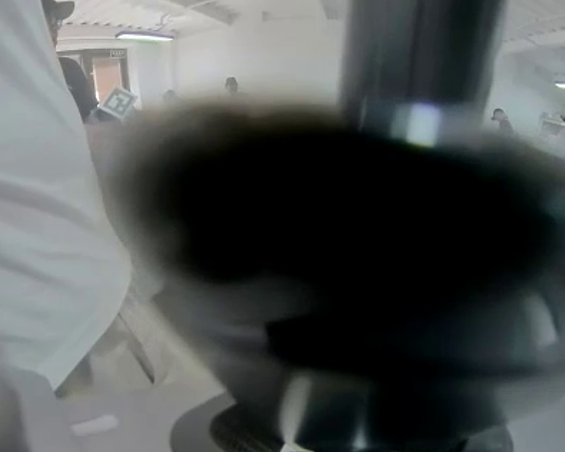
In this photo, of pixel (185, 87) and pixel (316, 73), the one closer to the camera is pixel (316, 73).
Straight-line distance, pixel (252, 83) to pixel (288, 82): 0.7 m.
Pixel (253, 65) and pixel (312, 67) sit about 1.1 m from each other.
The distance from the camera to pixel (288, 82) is 3.6 m.
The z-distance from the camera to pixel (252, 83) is 3.8 m.
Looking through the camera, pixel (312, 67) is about 3.4 m away.
